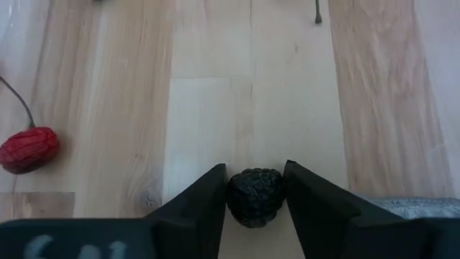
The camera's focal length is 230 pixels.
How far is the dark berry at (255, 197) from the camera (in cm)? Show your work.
Actual span ~ 2.4 cm
Edges: (255, 168), (255, 227)
Span in the image = 227 - 168 = 59 px
Distance = focal length * actual span / span in the image = 230 * 2.4 / 59 = 9.4 cm
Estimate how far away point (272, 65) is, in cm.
12.3
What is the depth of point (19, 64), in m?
0.133
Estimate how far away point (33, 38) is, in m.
0.137
